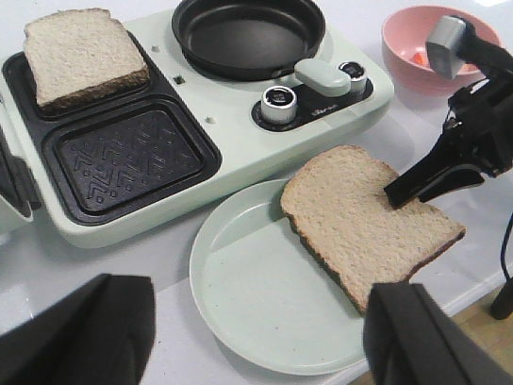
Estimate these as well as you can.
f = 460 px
Query: To put the pink bowl @ (x=405, y=30) at the image centre by sliding the object itself, should it move left or right?
Result: Left
Query: Which way should the pink bowl @ (x=405, y=30) slide to get closer to the centre of the photo, left or right?
Result: Left
